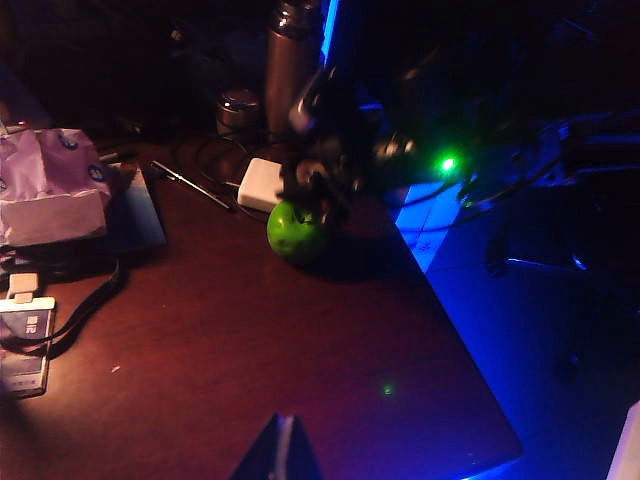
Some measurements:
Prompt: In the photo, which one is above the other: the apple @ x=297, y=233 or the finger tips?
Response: In the photo, the apple @ x=297, y=233 is above the finger tips.

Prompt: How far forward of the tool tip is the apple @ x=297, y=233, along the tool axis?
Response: Looks like 0.404 m.

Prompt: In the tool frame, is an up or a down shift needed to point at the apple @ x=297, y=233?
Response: You'd move down.

